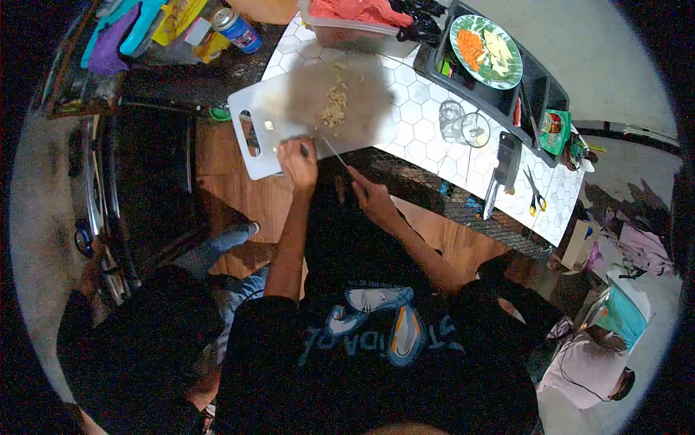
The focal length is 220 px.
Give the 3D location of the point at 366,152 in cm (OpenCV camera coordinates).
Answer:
(4.4, -17.4, 54.7)

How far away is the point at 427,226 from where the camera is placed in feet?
4.91

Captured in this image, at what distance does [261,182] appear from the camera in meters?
1.47

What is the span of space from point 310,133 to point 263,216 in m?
1.07

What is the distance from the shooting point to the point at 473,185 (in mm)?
564

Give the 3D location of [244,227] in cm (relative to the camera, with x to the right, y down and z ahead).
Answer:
(-67.3, 4.2, 131.4)

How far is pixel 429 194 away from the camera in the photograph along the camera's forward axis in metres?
0.59

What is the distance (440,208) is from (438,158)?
143mm

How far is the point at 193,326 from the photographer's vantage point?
2.256 ft

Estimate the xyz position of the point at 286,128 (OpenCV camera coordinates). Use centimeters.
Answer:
(-15.9, -23.1, 50.6)

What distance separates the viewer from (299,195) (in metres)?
0.47

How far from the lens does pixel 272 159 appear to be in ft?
1.73

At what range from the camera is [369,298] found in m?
0.34

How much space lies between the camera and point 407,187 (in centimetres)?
58.4
